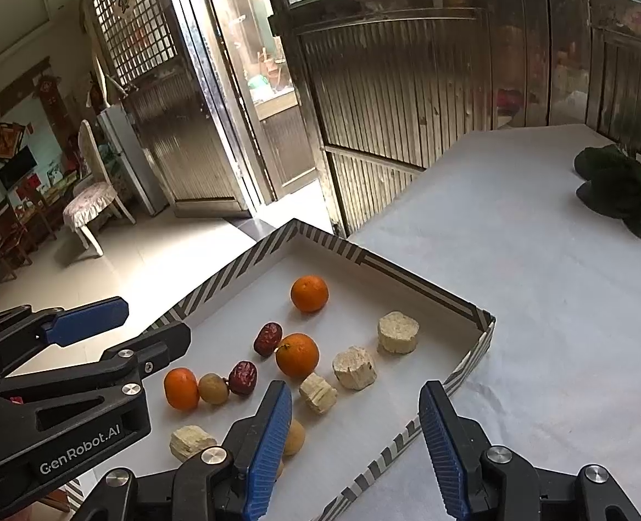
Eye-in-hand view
### Compute the depth difference, point 413,51 minus point 134,463. No need to be exact.
about 43 cm

### Tell me the distance from the viewpoint to point 431,74. No need to be exact.
about 65 cm

### Need depth of point 339,314 from the camera. No need to be exact.
about 28 cm

### Tell me which of point 277,511 and point 71,256 sits nearer to the lens.
point 277,511

